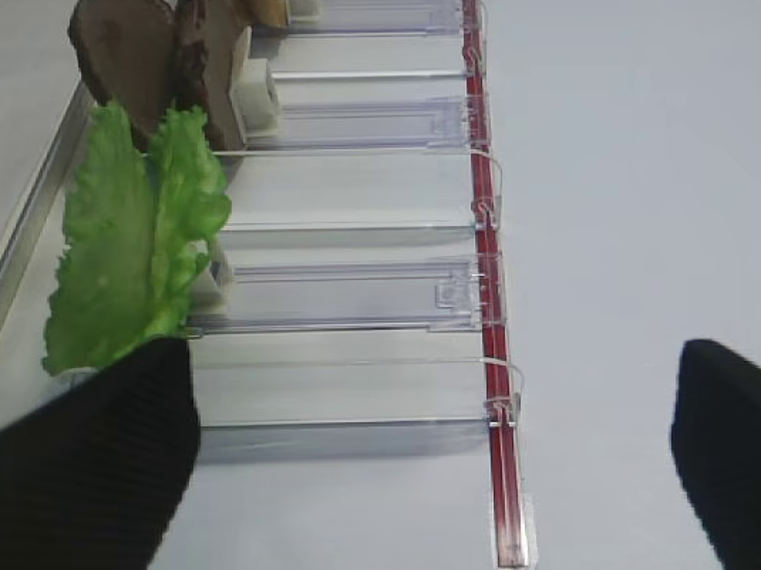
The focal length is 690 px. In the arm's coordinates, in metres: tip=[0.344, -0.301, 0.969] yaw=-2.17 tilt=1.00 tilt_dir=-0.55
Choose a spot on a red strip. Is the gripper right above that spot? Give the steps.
Red strip: at (487, 269)
Where the gripper would land: (465, 562)
Offset right in the picture ~ 0.013 m
Offset up in the picture ~ 0.131 m
Picture right, in the arm's axes = (cos(yaw), sin(yaw)) = (cos(-2.17), sin(-2.17)) = (-0.564, -0.826)
Picture up, in the arm's axes = (-sin(yaw), cos(yaw)) = (0.826, -0.564)
Move = offset right * picture right + offset up * picture up = 0.013 * (-0.564, -0.826) + 0.131 * (0.826, -0.564) = (0.101, -0.085) m
Target = tip + move = (0.344, -0.301) + (0.101, -0.085) = (0.445, -0.386) m
Length of the move = sqrt(0.101**2 + (-0.085)**2) = 0.132 m
Lined up (within 0.02 m)? 0.132 >= 0.02, so no
